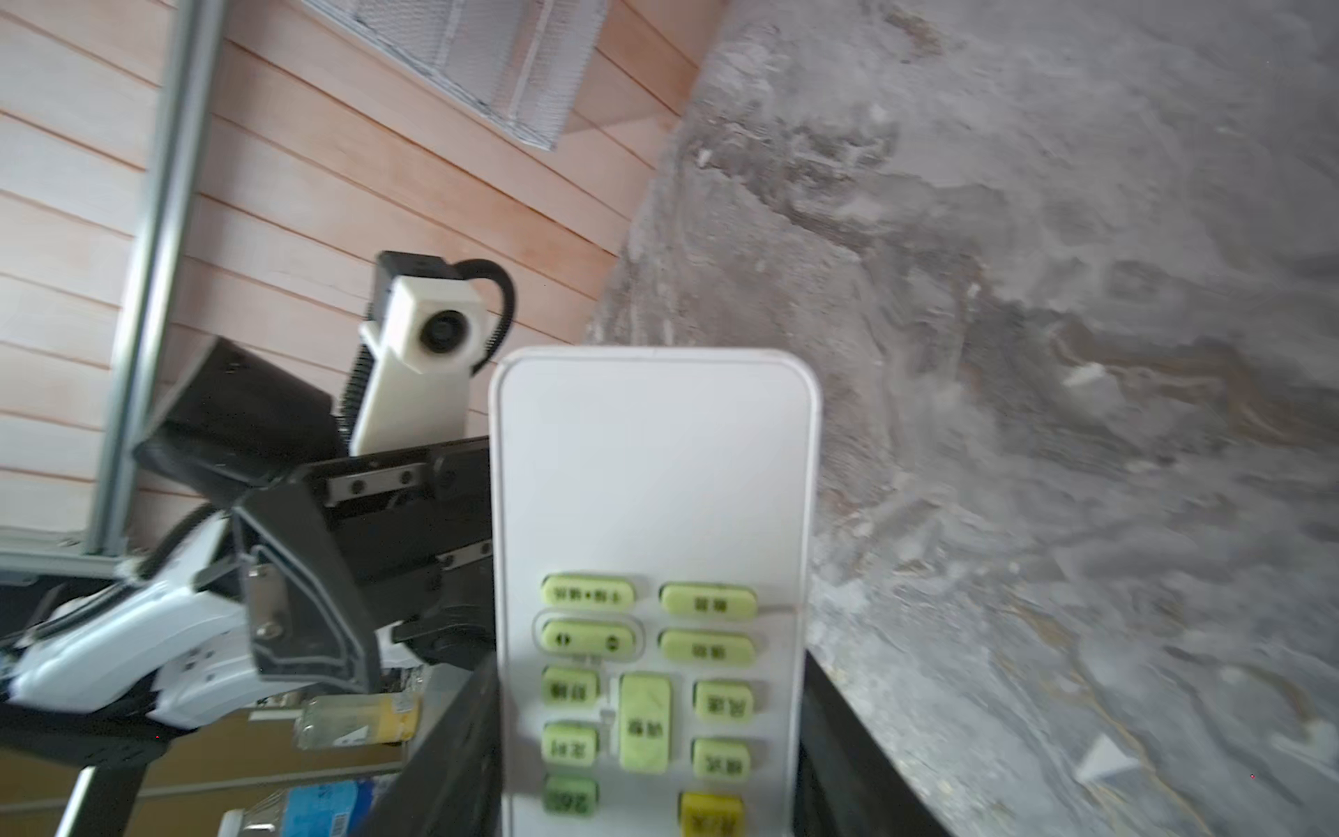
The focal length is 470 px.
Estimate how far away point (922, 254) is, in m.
0.260
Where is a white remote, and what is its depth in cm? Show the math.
Pixel: (657, 448)
Opposite edges: (496, 592), (805, 592)
Size in the image = 805 − 496 = 309 px
Physical size ≈ 5.3 cm
Distance = focal length × physical size ÷ size in the image = 470 × 5.3 ÷ 309 = 8.1 cm
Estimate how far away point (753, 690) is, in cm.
7.9
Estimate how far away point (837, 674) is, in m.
0.240
